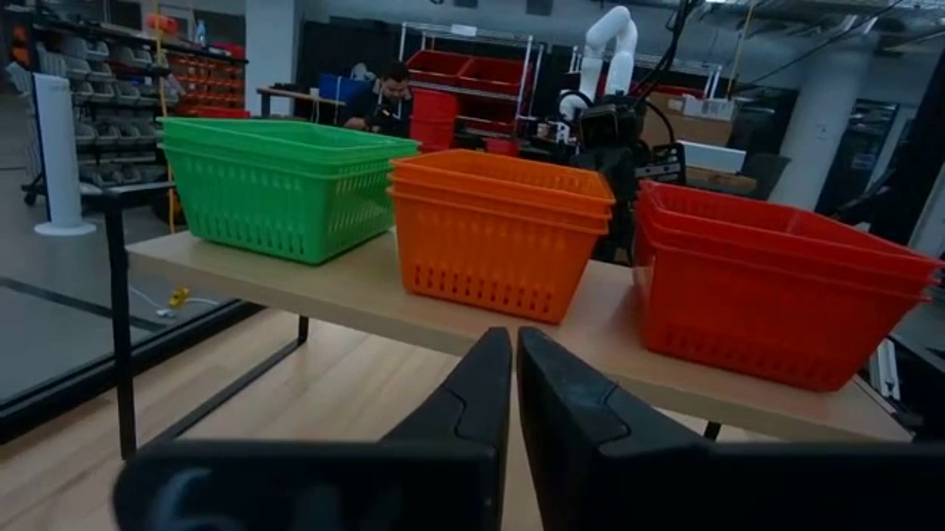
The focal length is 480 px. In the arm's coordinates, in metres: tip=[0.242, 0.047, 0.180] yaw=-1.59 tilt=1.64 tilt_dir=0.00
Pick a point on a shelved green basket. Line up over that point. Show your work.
Shelved green basket: at (281, 179)
Going straight down, the gripper lands: below the picture
Offset right in the picture ≈ -0.120 m
Offset up in the picture ≈ 0.163 m
Picture right, in the arm's axes = (cos(yaw), sin(yaw)) = (cos(-1.59), sin(-1.59)) = (-0.019, -1.000)
Picture up, in the arm's axes = (-sin(yaw), cos(yaw)) = (1.000, -0.019)
Move = offset right · picture right + offset up · picture up = -0.120 · (-0.019, -1.000) + 0.163 · (1.000, -0.019) = (0.165, 0.117) m
Target = tip + move = (0.242, 0.047) + (0.165, 0.117) = (0.407, 0.164) m
Distance to move = √(0.165² + 0.117²) = 0.202 m
Lined up to begin with (within 0.02 m)? 0.202 ≥ 0.02, so no
